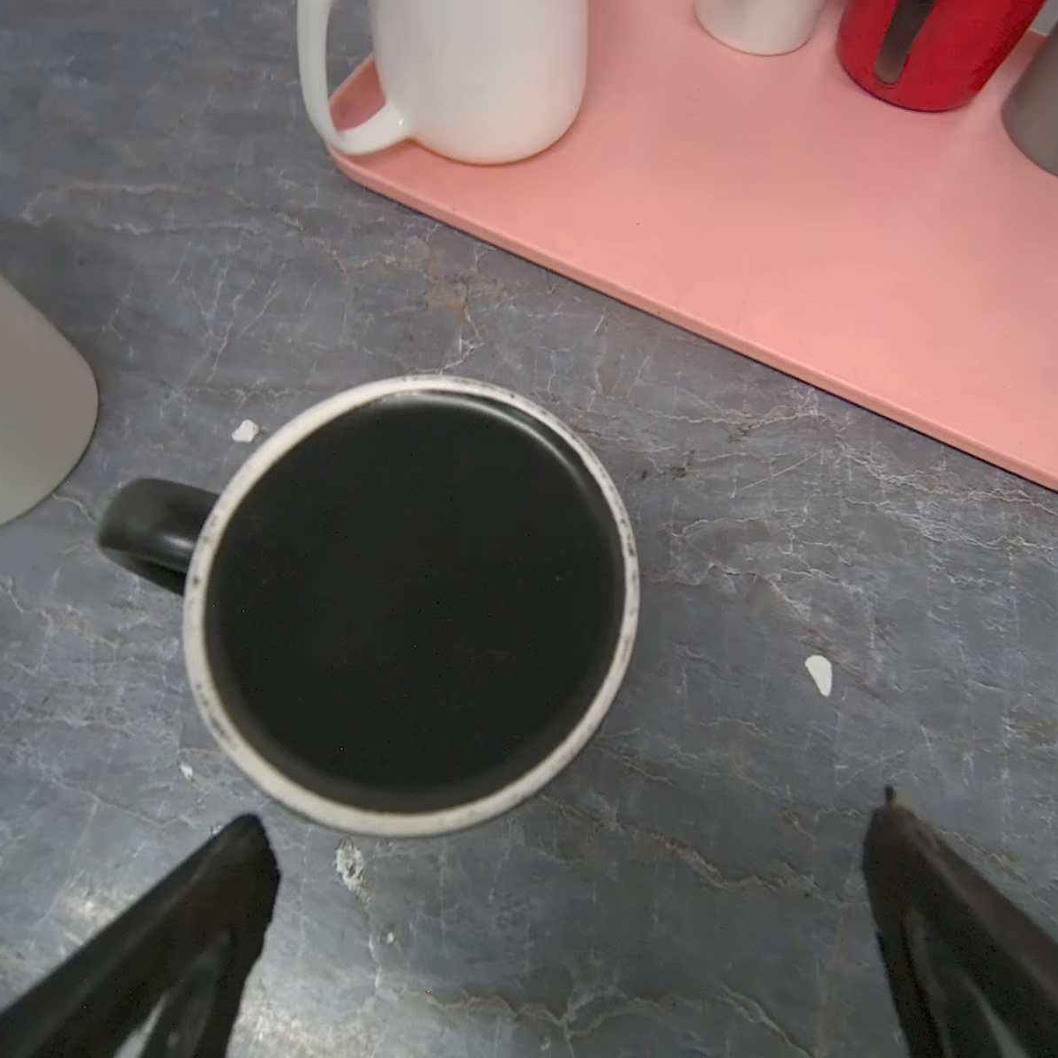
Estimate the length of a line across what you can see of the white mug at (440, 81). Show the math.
True span ≈ 11.7 cm
Edges: (301, 81), (584, 81)
Span in the image = 584 − 301 = 283 px
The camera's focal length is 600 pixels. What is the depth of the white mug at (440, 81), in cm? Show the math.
Distance from the camera = focal length × true span ÷ span in the image = 600 × 11.7 ÷ 283 = 24.8 cm
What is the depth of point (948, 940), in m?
0.075
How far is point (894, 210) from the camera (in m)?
0.284
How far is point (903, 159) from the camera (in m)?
0.298
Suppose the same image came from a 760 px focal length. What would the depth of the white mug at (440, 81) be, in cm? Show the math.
Distance from the camera = focal length × true span ÷ span in the image = 760 × 11.7 ÷ 283 = 31.4 cm
